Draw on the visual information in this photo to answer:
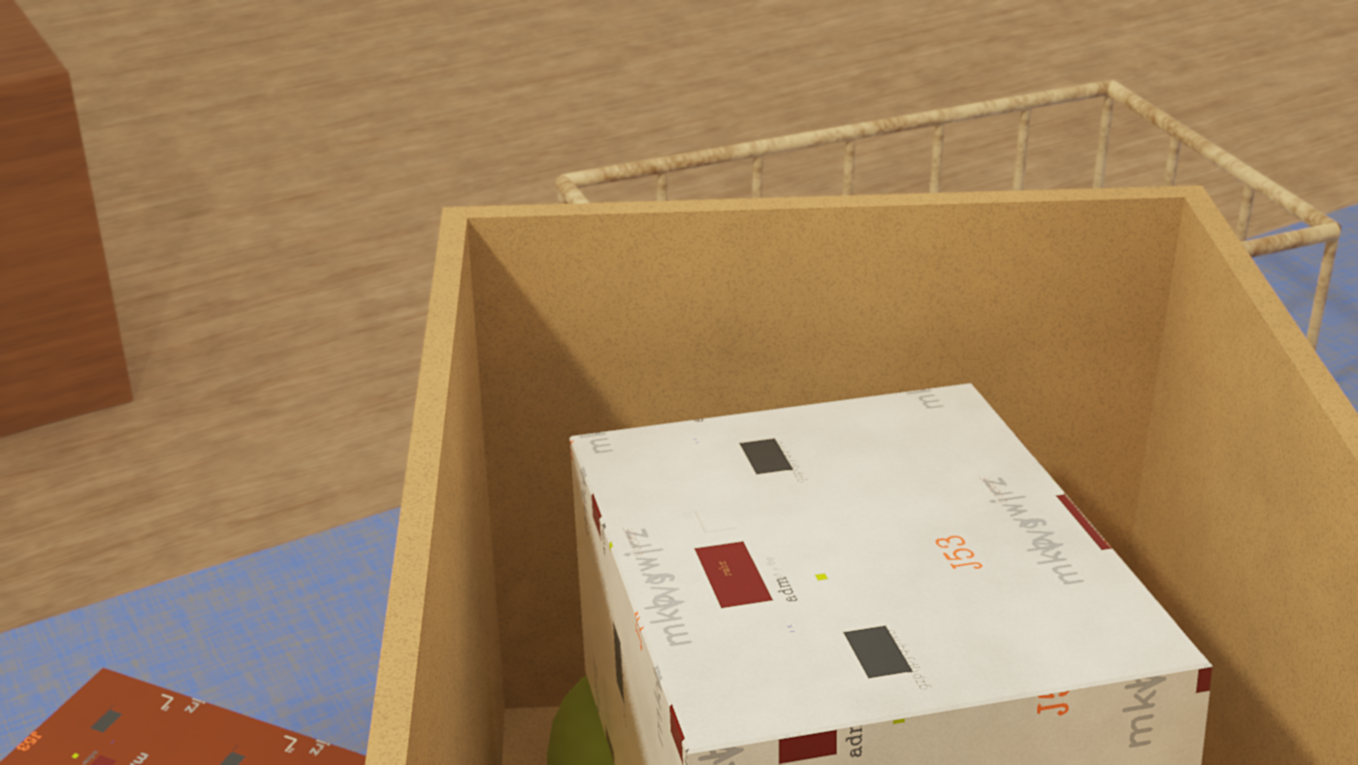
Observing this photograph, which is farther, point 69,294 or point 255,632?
point 69,294

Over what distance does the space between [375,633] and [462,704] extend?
24.7 cm

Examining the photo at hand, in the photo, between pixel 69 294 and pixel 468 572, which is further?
pixel 69 294

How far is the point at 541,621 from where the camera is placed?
69.7 cm

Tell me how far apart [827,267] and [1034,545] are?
145mm

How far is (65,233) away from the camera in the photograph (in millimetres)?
2320

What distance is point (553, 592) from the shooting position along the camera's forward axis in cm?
68.9

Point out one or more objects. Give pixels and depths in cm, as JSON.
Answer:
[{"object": "box", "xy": [865, 597], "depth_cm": 49.4}]

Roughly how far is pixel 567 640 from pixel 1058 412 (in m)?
0.207

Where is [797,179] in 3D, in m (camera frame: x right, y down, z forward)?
(0.202, -0.345, 3.069)

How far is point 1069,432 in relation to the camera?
0.662 metres

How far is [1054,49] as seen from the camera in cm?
356.6

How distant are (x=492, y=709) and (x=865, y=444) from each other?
17.6cm

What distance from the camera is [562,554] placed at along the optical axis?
68.0cm

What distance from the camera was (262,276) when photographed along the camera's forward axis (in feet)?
9.147

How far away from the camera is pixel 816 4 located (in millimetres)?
3791

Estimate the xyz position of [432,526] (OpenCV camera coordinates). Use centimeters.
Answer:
(-6.2, 3.6, 45.7)

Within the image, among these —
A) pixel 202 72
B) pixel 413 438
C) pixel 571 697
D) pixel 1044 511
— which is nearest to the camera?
pixel 413 438
